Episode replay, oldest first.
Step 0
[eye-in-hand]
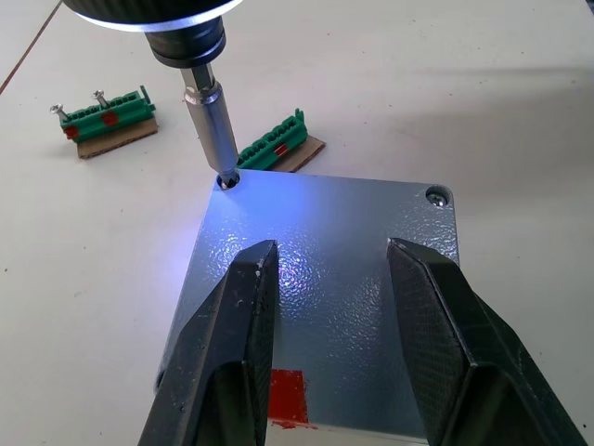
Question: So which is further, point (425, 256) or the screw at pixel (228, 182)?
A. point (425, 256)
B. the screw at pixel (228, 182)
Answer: B. the screw at pixel (228, 182)

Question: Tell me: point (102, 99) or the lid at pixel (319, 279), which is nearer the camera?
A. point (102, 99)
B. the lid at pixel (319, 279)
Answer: B. the lid at pixel (319, 279)

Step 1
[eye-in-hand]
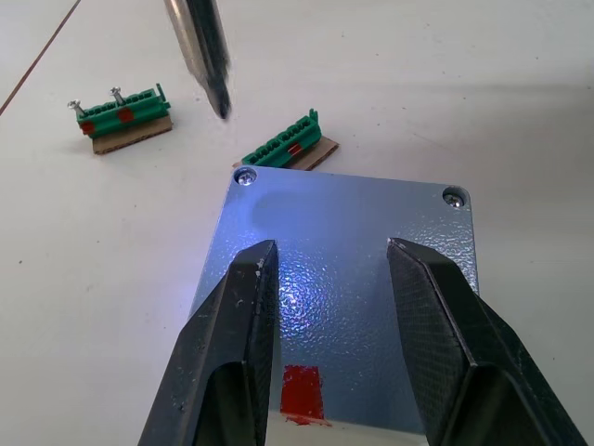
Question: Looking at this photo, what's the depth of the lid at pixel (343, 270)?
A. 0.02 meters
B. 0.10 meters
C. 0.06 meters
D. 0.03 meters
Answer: B. 0.10 meters

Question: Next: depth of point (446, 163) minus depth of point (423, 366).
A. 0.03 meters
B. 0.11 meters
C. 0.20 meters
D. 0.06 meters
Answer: B. 0.11 meters

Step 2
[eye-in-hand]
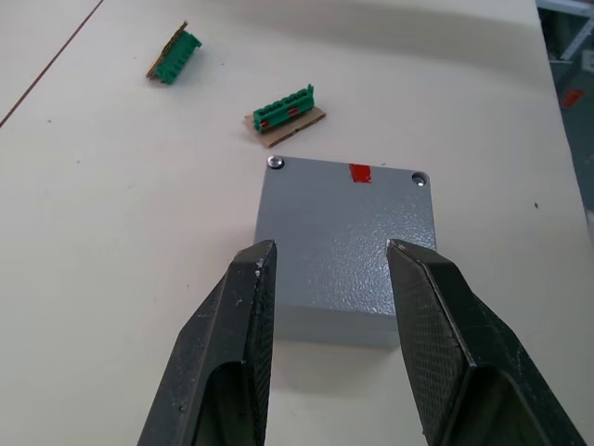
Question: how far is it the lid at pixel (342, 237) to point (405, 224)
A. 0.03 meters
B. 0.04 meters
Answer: A. 0.03 meters

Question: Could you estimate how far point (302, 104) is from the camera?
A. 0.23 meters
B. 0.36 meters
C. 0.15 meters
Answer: A. 0.23 meters

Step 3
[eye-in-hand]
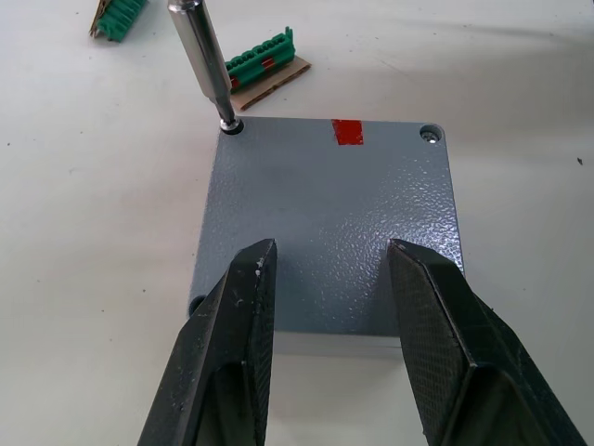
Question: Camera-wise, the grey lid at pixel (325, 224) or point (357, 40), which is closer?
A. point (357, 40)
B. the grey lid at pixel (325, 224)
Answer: B. the grey lid at pixel (325, 224)

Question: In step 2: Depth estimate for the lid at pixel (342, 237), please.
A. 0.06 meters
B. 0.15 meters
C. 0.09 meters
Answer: B. 0.15 meters

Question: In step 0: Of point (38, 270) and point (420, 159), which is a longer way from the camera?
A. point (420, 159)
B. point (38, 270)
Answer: A. point (420, 159)

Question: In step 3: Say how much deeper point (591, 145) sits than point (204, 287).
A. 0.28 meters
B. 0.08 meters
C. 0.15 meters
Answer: B. 0.08 meters

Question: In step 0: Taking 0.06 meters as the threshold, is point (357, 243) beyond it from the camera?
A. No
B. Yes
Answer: B. Yes

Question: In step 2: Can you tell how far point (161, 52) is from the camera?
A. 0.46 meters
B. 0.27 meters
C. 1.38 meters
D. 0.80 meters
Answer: B. 0.27 meters

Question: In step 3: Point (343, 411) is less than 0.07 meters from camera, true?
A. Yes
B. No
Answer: B. No

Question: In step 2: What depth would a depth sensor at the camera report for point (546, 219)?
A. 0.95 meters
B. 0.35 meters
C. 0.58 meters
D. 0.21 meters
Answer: D. 0.21 meters

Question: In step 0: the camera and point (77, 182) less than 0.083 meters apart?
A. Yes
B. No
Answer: B. No

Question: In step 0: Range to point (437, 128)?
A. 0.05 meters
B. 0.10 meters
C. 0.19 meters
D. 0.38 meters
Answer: C. 0.19 meters

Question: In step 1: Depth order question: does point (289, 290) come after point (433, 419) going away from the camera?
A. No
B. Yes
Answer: B. Yes

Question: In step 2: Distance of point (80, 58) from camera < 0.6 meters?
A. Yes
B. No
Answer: A. Yes

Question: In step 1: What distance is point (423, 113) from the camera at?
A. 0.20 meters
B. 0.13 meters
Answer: A. 0.20 meters

